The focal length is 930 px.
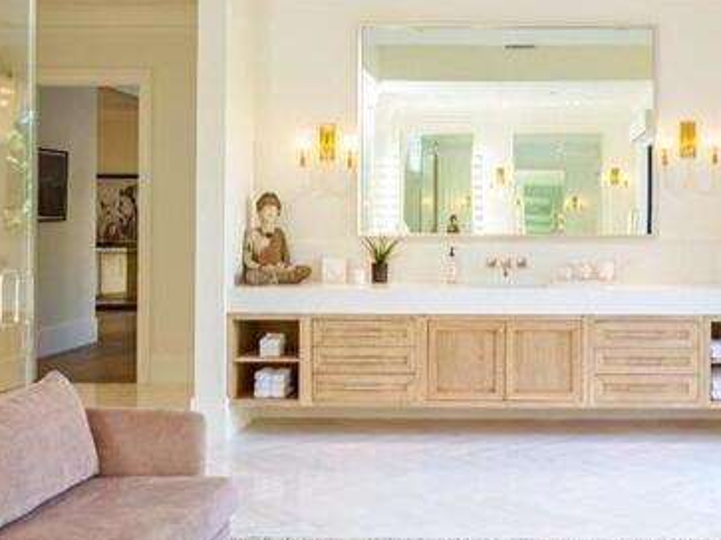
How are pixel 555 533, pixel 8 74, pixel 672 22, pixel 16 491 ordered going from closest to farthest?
1. pixel 16 491
2. pixel 555 533
3. pixel 8 74
4. pixel 672 22

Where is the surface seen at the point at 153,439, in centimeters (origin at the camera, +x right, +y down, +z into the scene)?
(-66, 57, 340)

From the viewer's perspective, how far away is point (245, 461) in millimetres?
5217

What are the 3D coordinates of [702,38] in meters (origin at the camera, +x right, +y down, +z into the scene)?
(2.21, -1.49, 5.64)

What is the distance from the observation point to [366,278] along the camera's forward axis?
6.06 m

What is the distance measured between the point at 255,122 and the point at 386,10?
1.11 m

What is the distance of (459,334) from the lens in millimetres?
5497

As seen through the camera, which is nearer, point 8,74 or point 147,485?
point 147,485

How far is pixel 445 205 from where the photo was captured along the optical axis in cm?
606

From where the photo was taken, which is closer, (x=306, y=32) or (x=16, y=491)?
(x=16, y=491)

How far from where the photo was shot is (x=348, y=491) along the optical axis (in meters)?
4.56

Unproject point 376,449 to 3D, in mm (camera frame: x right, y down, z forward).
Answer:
(132, 994, 5355)

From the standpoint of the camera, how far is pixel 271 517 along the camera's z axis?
13.9ft

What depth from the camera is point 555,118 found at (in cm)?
589

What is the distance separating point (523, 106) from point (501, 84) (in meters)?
0.20

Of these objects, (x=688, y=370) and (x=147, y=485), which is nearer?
(x=147, y=485)

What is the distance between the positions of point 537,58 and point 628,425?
2405 millimetres

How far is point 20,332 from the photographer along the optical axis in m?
4.66

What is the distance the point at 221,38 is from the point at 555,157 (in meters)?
2.18

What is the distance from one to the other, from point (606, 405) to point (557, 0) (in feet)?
8.50

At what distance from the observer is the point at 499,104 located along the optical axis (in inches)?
234

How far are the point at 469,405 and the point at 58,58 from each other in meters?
4.39

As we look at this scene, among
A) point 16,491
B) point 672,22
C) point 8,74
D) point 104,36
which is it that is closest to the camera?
point 16,491
